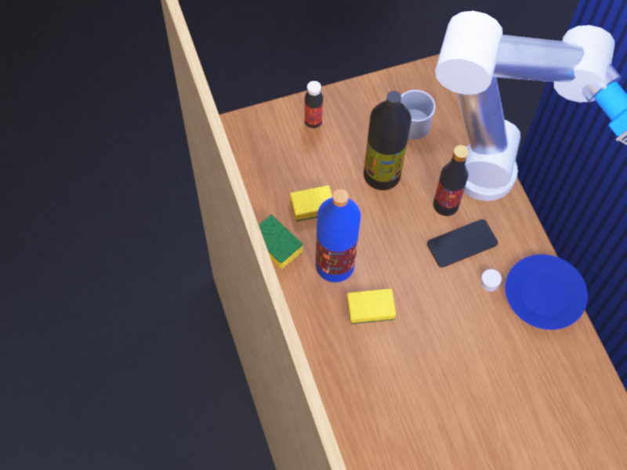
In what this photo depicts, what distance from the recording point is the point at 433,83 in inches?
92.84

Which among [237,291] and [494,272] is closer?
[494,272]

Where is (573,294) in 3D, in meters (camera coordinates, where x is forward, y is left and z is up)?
(2.096, -0.569, -0.131)

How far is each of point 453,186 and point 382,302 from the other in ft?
0.96

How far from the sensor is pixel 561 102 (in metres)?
2.68

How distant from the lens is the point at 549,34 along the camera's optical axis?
3594 mm

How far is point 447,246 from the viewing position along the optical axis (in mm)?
2146

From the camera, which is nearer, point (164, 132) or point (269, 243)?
point (269, 243)

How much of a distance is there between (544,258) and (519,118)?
1394mm

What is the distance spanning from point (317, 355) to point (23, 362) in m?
1.32

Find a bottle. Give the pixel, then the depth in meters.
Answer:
(313, 106), 2.211 meters

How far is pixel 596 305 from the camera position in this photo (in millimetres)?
2845

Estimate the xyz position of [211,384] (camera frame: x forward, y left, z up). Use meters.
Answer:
(2.957, 0.316, -0.461)

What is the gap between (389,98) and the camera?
6.428 feet

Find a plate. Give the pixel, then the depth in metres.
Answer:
(546,291), 2.104 metres

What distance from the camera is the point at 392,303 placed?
206.1cm

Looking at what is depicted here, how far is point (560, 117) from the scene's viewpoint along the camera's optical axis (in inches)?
106.83

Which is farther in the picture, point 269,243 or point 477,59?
point 269,243

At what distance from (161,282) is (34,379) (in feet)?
1.63
